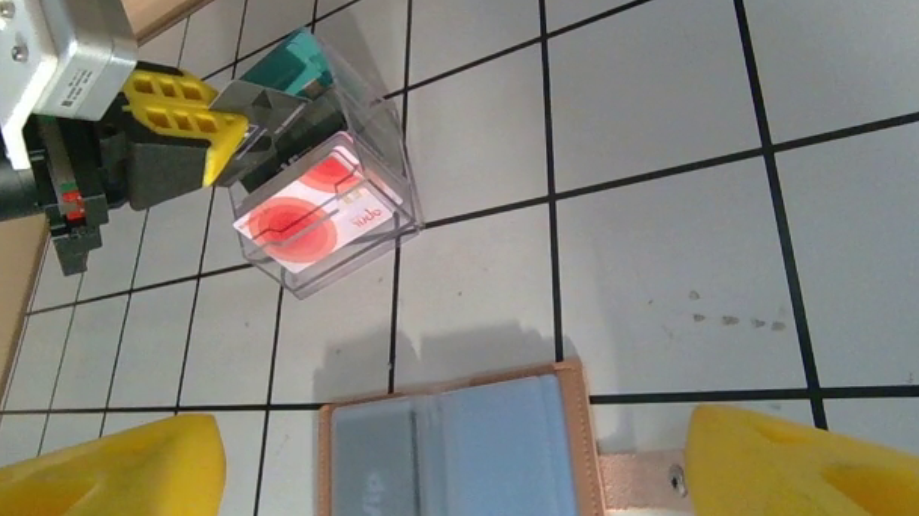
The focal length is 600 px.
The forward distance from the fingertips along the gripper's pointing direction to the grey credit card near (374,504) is 136 millimeters.
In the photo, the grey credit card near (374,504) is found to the left of the gripper.
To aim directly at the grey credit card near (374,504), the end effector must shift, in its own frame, down.
